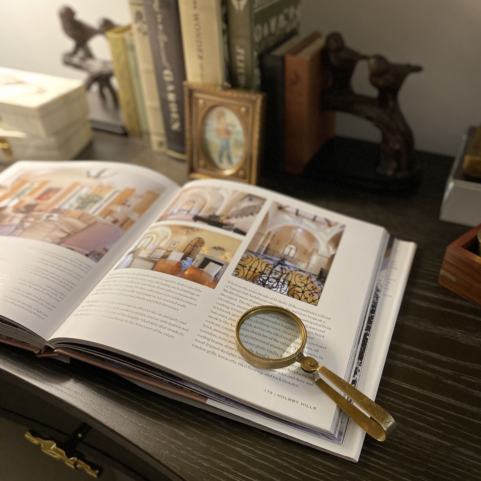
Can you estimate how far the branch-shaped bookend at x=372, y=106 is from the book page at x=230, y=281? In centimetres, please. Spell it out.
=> twenty-seven centimetres
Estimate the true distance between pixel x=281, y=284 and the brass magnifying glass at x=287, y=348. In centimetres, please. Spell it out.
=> eight centimetres
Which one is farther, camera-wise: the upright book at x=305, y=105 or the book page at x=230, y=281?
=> the upright book
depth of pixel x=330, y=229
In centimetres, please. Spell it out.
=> seventy-one centimetres
